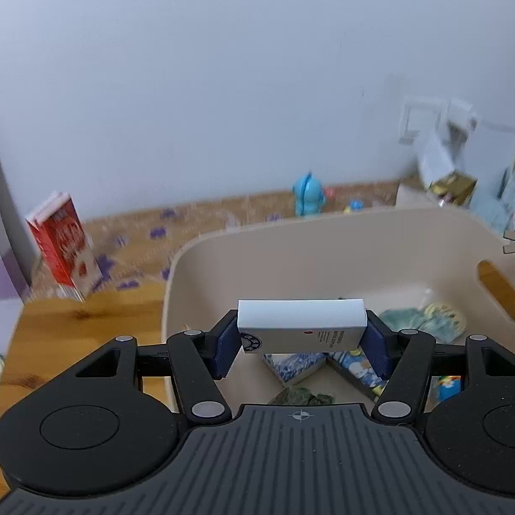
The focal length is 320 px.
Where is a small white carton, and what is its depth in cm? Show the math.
Location: (301, 330)
Endpoints: (238, 327), (366, 325)
Span in the image = √((366 − 238)² + (327 − 325)²) = 128 px
Actual span ≈ 5.4 cm
Distance from the camera = focal length × actual span ÷ span in the image = 320 × 5.4 ÷ 128 = 13.5 cm
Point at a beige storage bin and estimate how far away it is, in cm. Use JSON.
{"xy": [387, 235], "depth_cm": 31.1}
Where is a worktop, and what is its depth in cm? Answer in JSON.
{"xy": [73, 316], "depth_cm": 31.4}
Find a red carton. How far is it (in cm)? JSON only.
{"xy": [61, 246], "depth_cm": 28.9}
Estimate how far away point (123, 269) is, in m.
0.39
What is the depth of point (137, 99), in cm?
41.1
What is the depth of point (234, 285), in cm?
28.9
